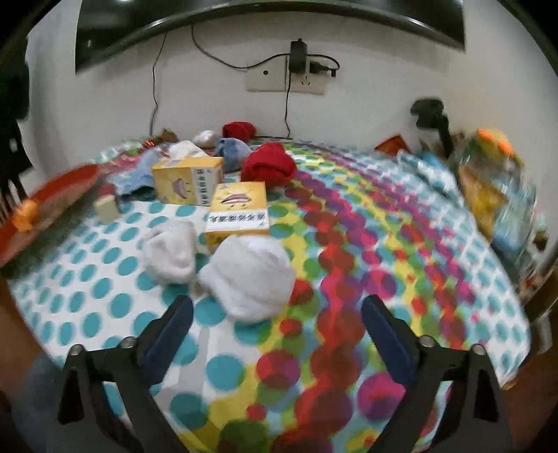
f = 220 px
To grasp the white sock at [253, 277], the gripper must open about 5.0 cm.
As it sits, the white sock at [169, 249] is 4.2 cm tall.
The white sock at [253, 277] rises 4.7 cm from the tabletop.
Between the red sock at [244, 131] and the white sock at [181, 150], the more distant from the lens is the red sock.
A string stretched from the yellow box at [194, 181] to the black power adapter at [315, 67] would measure 34.8 cm.
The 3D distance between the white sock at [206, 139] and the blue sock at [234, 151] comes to 14.9 cm.
